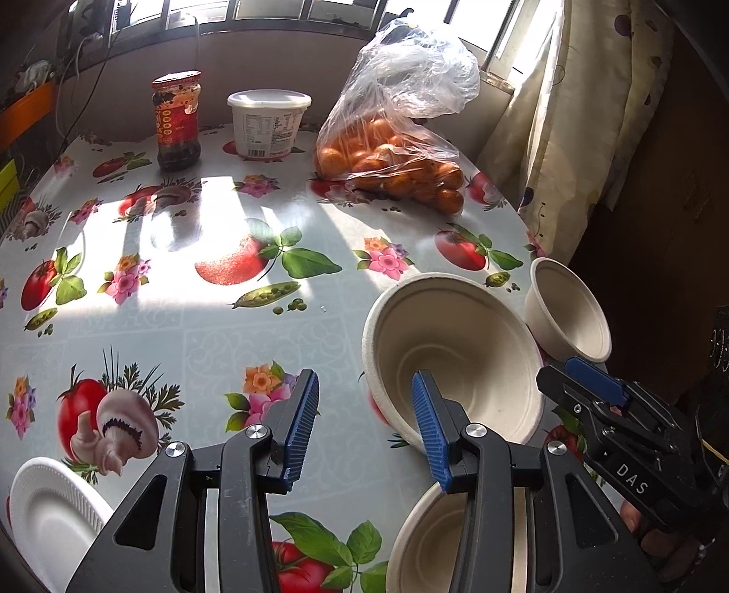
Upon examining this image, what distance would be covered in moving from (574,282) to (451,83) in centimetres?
25.8

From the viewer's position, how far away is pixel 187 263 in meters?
0.205

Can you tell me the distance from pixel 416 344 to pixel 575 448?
0.655 ft

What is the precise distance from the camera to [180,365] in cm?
15.7

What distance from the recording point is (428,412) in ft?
0.295

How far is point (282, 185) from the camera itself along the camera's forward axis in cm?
30.3

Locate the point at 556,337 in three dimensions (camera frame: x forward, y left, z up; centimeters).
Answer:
(20.2, -17.1, -2.8)

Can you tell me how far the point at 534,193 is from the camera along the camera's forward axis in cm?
41.8

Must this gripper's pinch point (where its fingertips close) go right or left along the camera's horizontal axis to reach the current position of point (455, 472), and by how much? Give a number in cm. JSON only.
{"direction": "right", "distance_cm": 2.5}

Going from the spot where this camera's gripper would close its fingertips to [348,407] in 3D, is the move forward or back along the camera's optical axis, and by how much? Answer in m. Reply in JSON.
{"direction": "forward", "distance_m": 0.043}

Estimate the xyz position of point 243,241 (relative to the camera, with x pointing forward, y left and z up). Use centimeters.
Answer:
(23.5, 10.8, 5.7)

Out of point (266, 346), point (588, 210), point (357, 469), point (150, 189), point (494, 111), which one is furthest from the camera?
point (494, 111)

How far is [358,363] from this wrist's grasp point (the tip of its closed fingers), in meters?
0.063

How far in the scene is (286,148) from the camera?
13.50 inches

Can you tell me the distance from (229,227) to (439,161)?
0.261 metres

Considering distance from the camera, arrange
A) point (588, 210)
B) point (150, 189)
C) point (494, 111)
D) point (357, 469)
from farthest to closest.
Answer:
point (494, 111) → point (588, 210) → point (150, 189) → point (357, 469)

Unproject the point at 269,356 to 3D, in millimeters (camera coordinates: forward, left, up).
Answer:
(180, 63, -35)

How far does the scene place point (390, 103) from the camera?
276mm

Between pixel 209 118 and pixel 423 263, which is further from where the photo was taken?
pixel 209 118

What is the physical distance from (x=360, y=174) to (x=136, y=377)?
30.8 cm

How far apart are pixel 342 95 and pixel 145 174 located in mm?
288

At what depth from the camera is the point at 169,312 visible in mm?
176

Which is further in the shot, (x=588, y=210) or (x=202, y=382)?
(x=588, y=210)

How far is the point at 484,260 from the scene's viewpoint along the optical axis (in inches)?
12.18

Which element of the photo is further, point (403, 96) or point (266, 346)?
point (403, 96)

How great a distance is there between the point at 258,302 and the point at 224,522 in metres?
0.175

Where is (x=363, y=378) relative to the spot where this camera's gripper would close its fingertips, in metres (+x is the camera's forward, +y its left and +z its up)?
(0.057, -0.001, -0.016)
